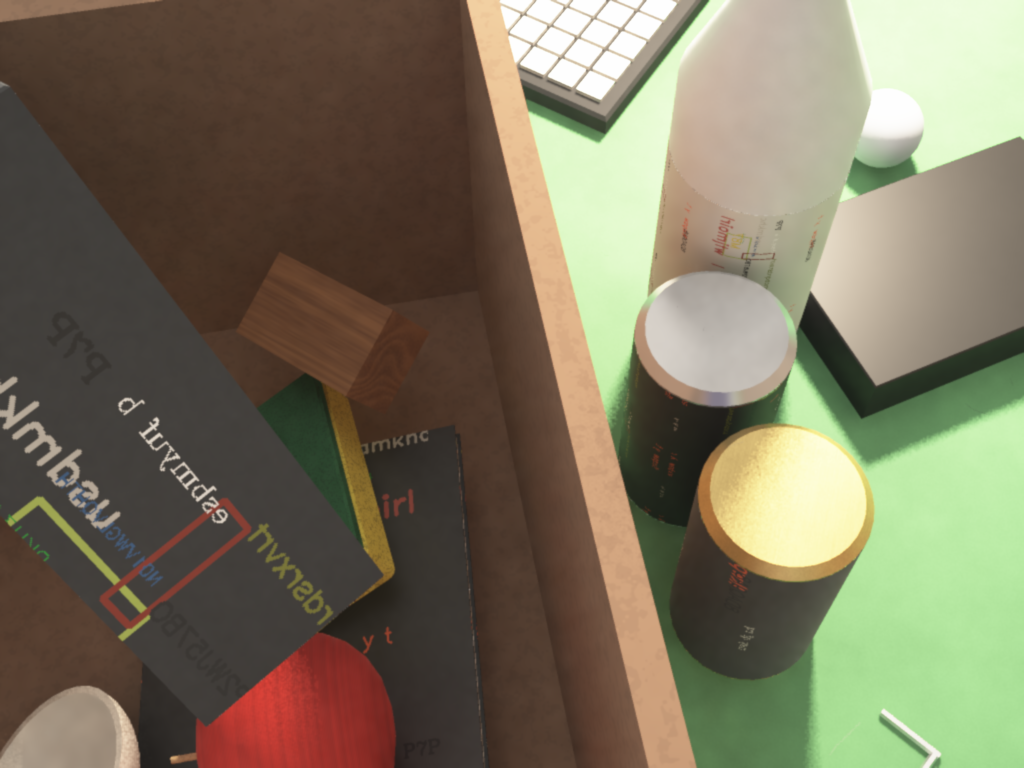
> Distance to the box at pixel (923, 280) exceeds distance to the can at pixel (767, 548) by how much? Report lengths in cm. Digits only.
17.3
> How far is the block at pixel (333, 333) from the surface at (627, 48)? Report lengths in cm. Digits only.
30.4
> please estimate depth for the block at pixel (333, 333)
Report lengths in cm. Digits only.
53.4
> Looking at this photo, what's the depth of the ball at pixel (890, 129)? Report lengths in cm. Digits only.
67.5
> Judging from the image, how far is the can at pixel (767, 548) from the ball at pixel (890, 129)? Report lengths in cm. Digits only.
31.4
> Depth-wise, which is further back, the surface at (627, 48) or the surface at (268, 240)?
surface at (627, 48)
